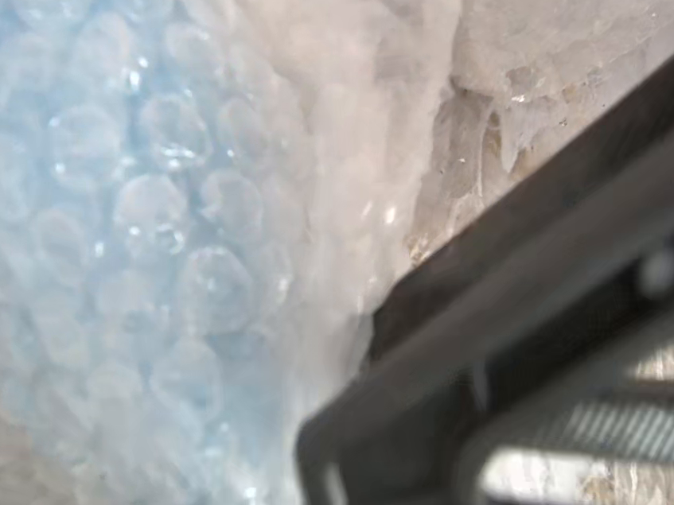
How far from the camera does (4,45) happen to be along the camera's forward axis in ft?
0.203

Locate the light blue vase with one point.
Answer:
[65,171]

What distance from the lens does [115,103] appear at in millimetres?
65

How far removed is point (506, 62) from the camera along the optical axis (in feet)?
0.575

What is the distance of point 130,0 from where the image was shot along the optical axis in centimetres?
6.5

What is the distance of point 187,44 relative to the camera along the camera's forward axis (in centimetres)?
6.8

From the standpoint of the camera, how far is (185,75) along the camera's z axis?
0.068m

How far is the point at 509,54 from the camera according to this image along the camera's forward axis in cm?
17.3
